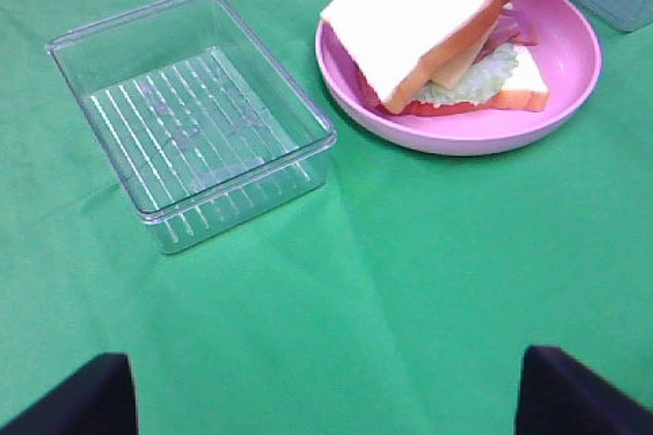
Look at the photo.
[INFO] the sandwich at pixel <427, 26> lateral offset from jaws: 2.9 in to the right
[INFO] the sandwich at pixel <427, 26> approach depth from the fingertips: 13.9 in
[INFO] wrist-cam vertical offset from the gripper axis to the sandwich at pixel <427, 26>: 1.4 in up
